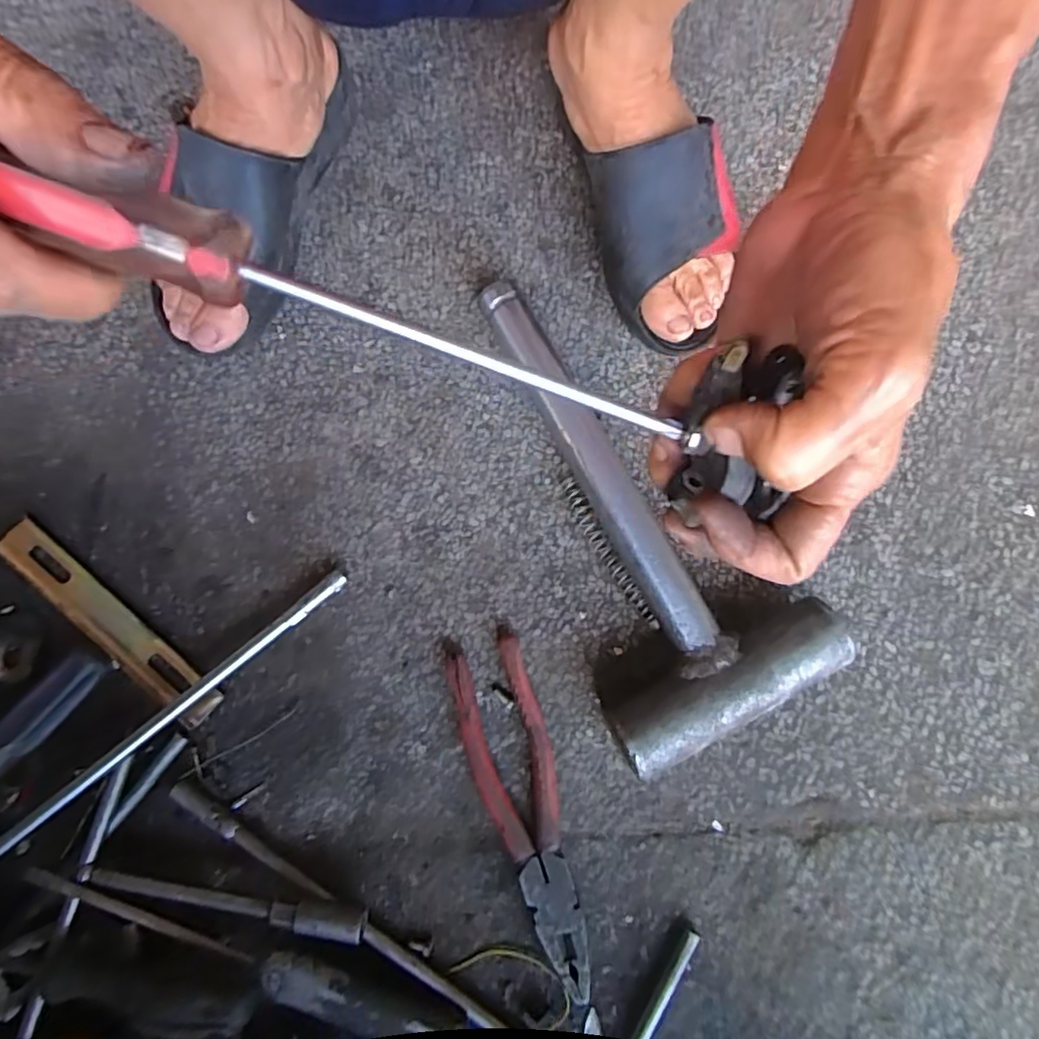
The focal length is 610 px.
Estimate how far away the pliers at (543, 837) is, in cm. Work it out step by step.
Edge pixels: (459, 646), (576, 1008)
Actual size across the line of sight ≈ 22.3 cm
Size in pixels = √((576 - 459)² + (1008 - 646)²) = 380 px
Distance = focal length · actual size / size in pixels = 610 · 22.3 / 380 = 35.8 cm
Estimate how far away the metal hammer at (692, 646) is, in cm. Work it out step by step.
Edge pixels: (494, 282), (750, 724)
Actual size across the line of sight ≈ 32.1 cm
Size in pixels = √((750 - 494)² + (724 - 282)²) = 511 px
Distance = focal length · actual size / size in pixels = 610 · 32.1 / 511 = 38.3 cm
